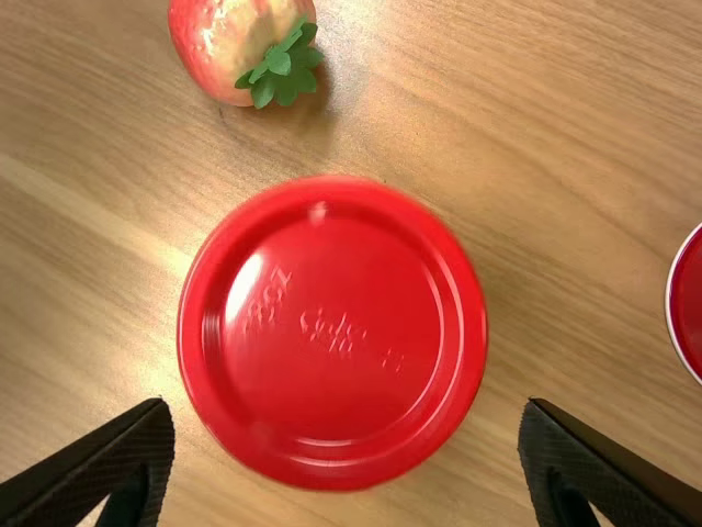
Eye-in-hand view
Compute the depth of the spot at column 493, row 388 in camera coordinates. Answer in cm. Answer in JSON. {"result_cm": 19.0}
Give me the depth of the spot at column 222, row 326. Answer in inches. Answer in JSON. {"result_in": 3.4}
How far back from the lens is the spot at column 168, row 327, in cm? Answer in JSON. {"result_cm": 20.6}
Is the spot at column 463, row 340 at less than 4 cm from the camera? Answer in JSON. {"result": false}
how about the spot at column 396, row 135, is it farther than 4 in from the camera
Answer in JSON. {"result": true}
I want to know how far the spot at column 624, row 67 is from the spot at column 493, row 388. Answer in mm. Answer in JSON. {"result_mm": 158}
